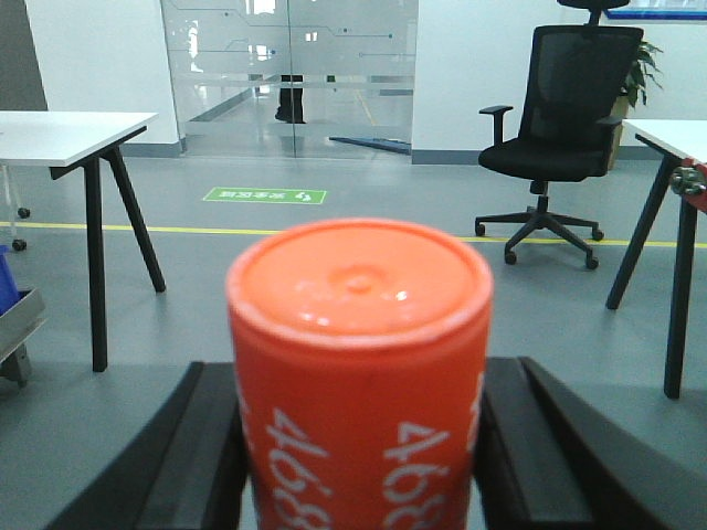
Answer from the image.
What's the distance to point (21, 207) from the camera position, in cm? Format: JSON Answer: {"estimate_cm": 315.1}
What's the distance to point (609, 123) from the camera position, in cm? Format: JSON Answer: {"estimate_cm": 227.2}
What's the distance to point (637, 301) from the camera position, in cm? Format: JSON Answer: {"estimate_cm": 219.4}
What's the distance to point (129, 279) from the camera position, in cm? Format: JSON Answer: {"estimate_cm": 236.4}
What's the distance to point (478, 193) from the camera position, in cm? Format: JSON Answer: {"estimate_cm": 344.9}
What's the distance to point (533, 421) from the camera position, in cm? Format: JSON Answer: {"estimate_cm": 8.8}
